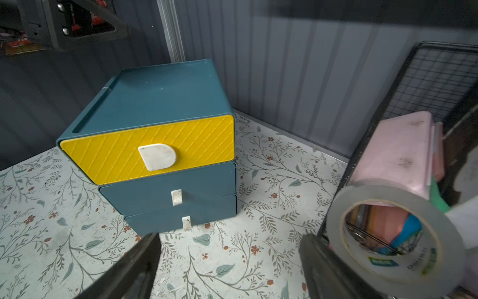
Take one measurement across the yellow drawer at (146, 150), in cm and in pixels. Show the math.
Actual size ≈ 18.1 cm
Edge pixels: (76, 163), (234, 136)
Apparent size = √((234 - 76)² + (163 - 136)²) = 160 px
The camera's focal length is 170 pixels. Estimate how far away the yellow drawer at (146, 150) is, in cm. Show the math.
Distance from the camera = focal length · actual size / apparent size = 170 · 18.1 / 160 = 19.2 cm
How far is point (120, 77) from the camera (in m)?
0.296
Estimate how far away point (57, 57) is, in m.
0.483
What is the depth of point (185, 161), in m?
0.221
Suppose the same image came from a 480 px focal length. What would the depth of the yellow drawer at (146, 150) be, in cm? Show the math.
Distance from the camera = focal length · actual size / apparent size = 480 · 18.1 / 160 = 54.3 cm
